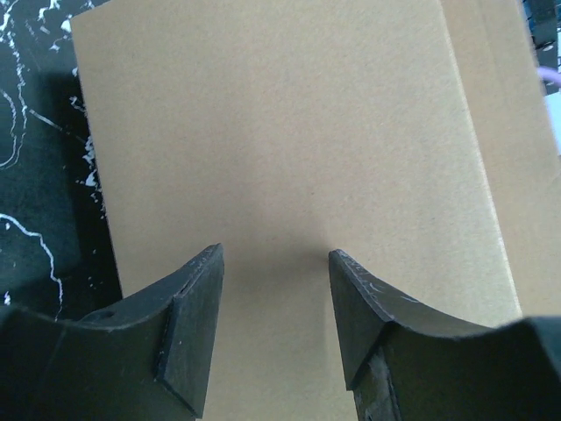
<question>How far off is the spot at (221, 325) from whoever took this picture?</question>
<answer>15.9 centimeters</answer>
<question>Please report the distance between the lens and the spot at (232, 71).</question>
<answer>16.0 centimeters</answer>
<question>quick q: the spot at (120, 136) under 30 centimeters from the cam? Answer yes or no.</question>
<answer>yes</answer>
